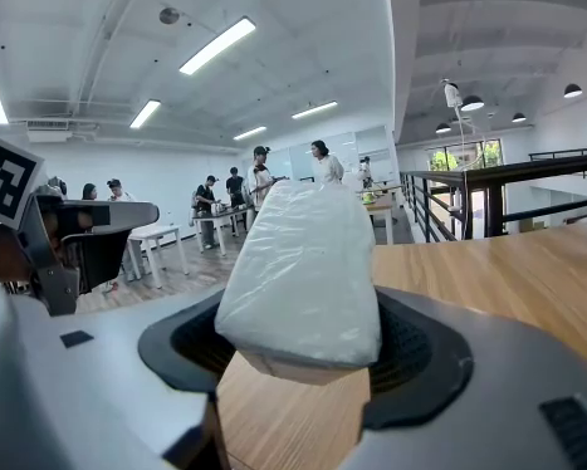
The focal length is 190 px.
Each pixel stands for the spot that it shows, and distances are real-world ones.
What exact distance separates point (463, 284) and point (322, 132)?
538.5 cm

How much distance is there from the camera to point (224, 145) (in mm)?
5410

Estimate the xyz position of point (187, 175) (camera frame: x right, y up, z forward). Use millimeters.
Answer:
(-3190, 1674, 5097)

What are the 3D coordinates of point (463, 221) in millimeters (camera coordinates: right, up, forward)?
(794, 26, 712)

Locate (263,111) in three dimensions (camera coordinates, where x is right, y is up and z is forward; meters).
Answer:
(-0.972, 3.730, 4.971)

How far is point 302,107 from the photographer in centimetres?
500.9

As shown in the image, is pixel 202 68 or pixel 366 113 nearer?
pixel 202 68

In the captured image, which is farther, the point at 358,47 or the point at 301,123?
the point at 301,123

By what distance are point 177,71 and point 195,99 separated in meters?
1.320

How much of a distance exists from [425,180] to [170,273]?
3.814 metres

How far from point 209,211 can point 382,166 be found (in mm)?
4486

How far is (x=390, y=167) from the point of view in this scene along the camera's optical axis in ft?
14.705

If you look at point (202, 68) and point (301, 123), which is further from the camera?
point (301, 123)

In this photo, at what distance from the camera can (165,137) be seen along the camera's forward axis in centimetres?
403.0

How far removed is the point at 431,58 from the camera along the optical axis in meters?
2.300

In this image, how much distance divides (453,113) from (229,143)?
23.463 ft

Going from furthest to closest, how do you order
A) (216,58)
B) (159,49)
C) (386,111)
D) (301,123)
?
(301,123) → (386,111) → (216,58) → (159,49)

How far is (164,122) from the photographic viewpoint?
12.930 feet

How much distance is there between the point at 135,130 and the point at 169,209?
2236 mm

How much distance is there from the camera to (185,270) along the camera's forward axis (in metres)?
2.809

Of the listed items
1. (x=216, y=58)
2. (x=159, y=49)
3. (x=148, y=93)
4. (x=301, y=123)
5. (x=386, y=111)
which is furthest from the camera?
(x=301, y=123)

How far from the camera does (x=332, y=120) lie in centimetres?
460.1

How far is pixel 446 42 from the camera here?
5.728ft
